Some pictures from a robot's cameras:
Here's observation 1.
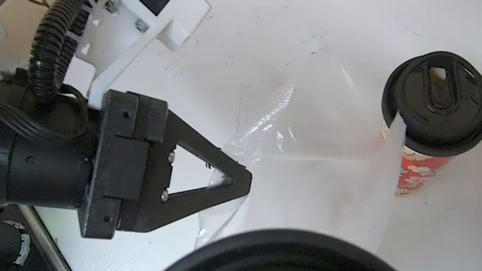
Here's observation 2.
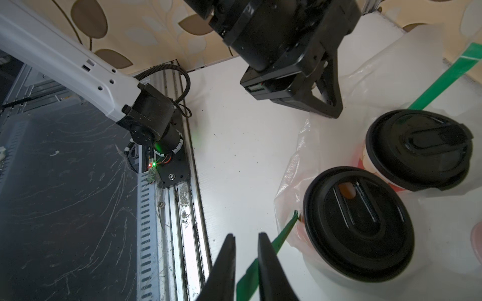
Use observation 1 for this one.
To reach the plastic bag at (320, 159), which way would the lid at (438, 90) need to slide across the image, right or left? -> left
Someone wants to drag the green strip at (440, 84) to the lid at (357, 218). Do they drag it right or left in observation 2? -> left
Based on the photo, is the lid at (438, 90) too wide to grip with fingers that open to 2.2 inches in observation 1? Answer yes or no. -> yes
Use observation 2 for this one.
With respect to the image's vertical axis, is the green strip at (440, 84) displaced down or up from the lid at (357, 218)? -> up
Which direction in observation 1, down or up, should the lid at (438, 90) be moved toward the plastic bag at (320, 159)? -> down
